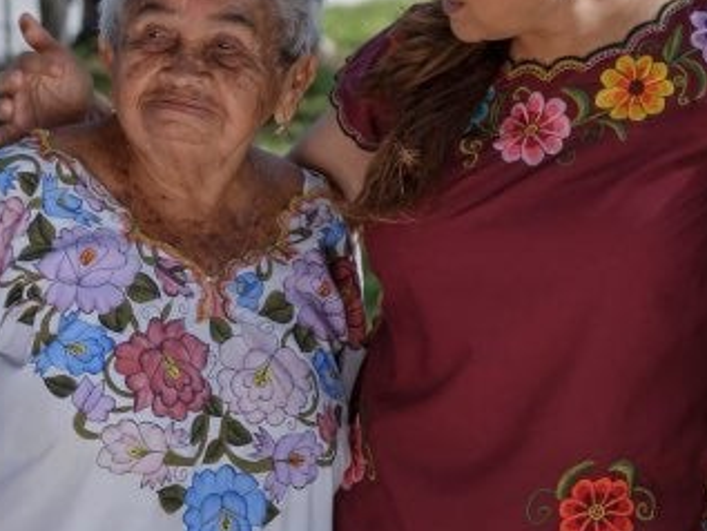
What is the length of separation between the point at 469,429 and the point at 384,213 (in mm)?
285

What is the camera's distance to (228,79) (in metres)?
2.87

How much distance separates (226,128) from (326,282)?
25cm

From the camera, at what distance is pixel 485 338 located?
2.83 meters

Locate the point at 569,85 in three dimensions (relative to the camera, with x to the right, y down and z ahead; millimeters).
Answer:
(267, -222, 2888)

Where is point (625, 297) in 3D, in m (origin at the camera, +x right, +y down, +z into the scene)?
(0.32, 0.04, 2.79)

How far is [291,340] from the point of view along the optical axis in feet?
9.55

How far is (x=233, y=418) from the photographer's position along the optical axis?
284 centimetres

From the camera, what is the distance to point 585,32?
2900 millimetres

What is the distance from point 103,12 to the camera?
3002 millimetres

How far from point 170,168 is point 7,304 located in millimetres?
272

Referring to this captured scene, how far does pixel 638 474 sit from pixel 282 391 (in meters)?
0.45

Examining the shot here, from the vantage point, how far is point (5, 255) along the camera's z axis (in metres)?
2.79

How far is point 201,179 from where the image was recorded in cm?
291

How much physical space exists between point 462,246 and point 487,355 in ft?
0.45

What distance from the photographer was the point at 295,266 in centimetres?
295

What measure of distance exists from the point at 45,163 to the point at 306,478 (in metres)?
0.50

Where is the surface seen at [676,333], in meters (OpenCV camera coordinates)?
(0.39, 0.08, 2.82)
